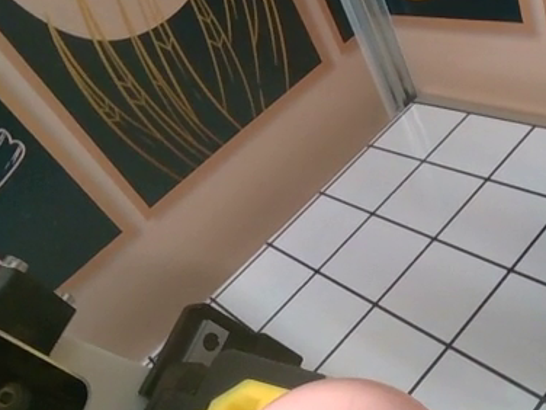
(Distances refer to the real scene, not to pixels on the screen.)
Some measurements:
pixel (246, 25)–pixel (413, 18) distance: 0.225m.
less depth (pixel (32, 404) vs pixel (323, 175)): Pixel (32, 404).
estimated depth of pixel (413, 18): 0.770m.
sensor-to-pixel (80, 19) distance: 0.634m.
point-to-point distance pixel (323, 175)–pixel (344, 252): 0.199m.
